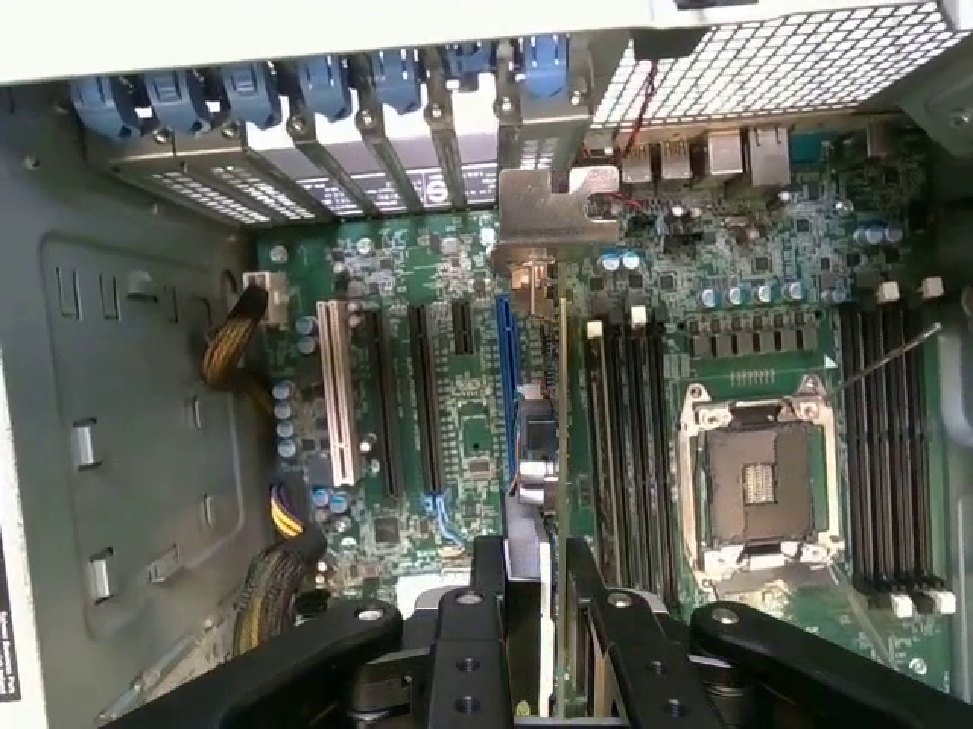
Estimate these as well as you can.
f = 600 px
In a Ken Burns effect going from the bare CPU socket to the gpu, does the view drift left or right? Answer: left
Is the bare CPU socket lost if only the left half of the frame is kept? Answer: yes
